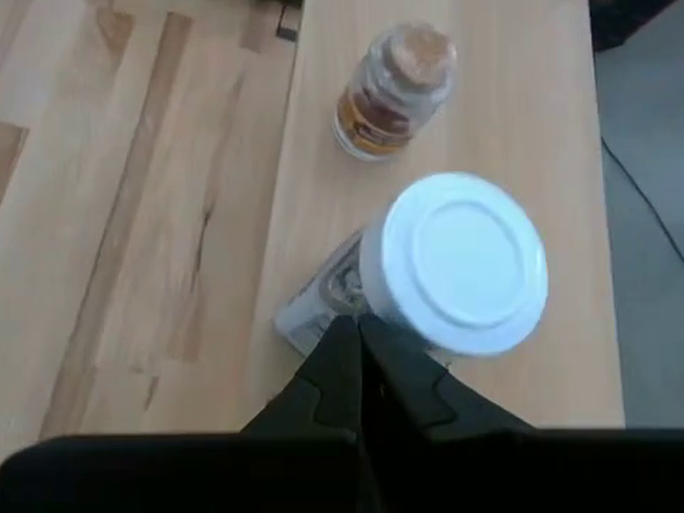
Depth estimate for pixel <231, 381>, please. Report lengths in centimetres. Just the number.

32.6

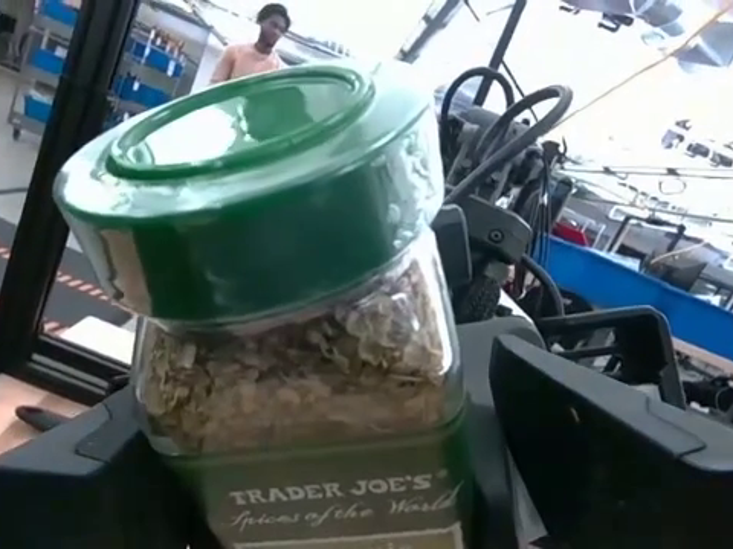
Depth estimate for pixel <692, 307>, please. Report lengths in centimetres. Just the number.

237.9

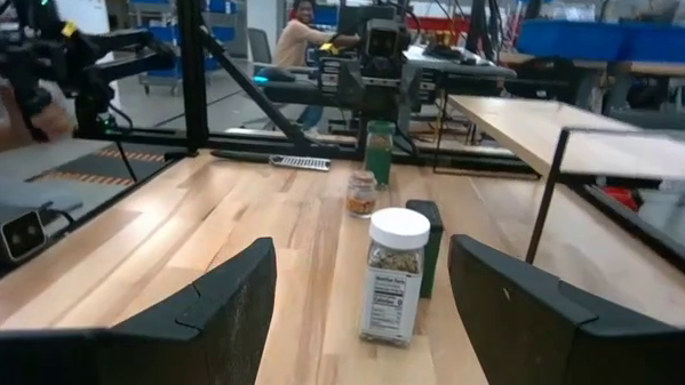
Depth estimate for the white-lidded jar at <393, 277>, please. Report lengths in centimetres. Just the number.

28.1

